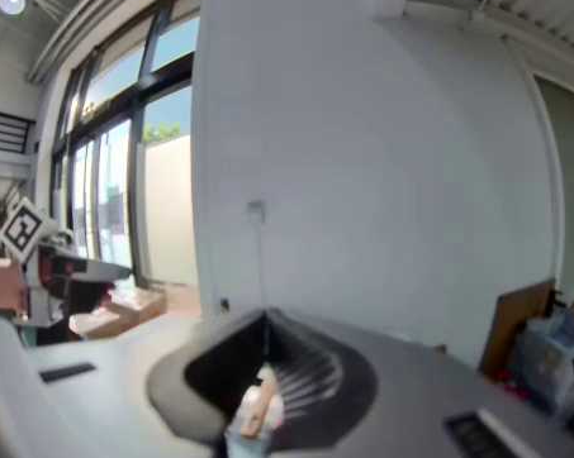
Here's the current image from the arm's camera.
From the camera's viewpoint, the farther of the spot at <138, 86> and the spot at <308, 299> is the spot at <138, 86>.
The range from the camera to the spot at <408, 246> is 80 centimetres.
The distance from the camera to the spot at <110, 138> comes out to 146 centimetres.
